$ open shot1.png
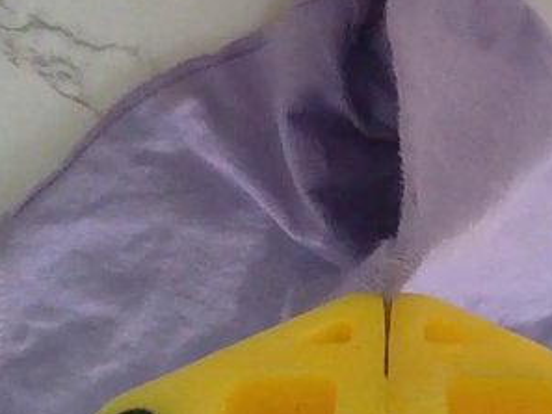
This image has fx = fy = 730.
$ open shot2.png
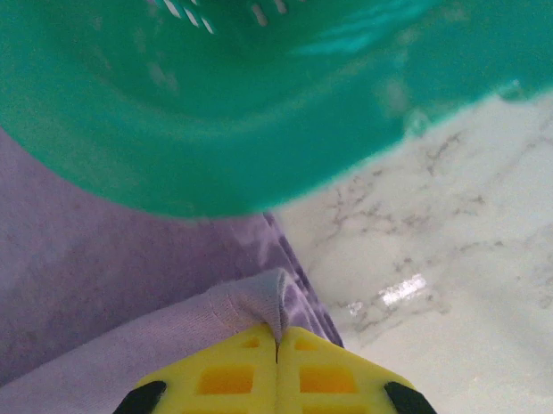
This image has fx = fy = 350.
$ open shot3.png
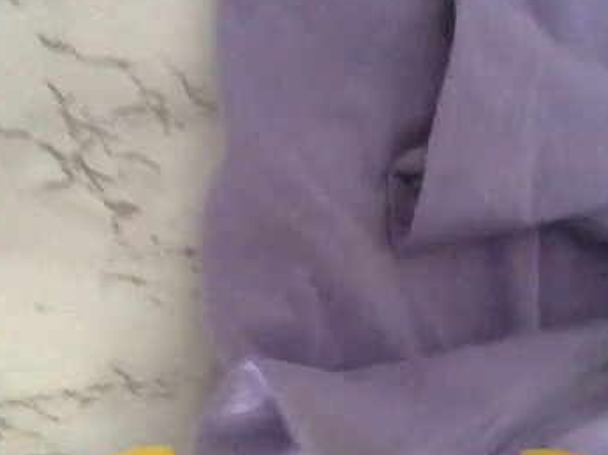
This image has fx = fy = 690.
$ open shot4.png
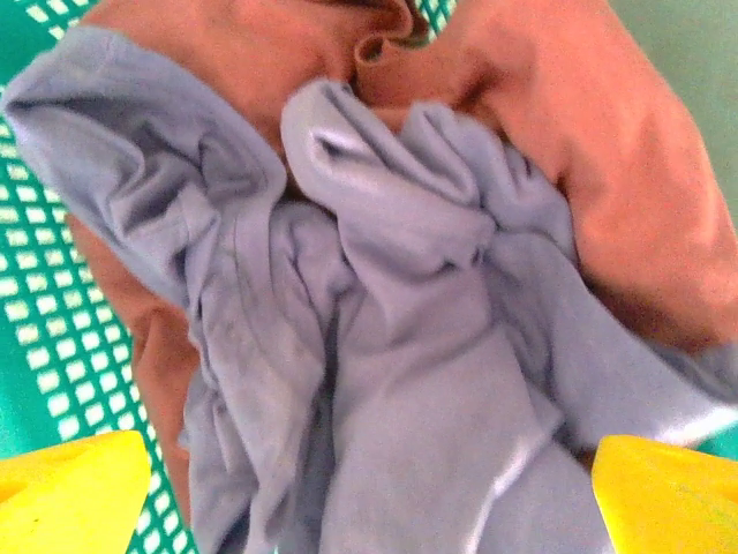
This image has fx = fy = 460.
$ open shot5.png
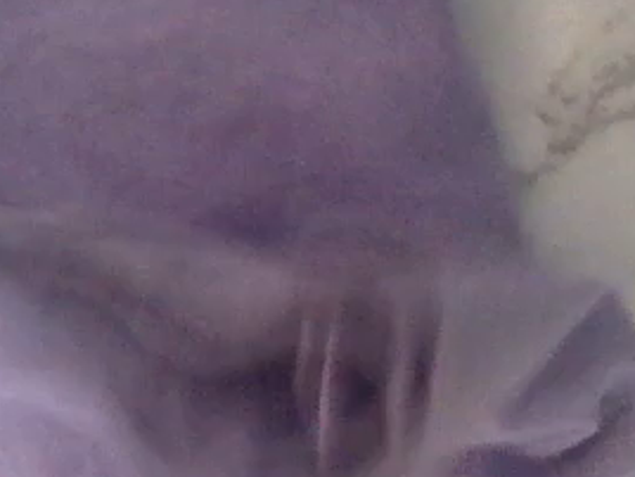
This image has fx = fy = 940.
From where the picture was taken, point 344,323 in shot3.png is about fourteen centimetres away.
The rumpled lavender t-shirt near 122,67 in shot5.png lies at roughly fifteen centimetres from the camera.
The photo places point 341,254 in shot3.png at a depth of fourteen centimetres.
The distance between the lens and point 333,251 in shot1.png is twenty-one centimetres.
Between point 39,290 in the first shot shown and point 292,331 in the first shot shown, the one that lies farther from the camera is point 39,290 in the first shot shown.
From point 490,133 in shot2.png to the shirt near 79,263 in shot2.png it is nineteen centimetres.
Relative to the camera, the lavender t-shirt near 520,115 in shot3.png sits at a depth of fifteen centimetres.
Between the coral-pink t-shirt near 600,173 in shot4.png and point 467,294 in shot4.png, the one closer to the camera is the coral-pink t-shirt near 600,173 in shot4.png.
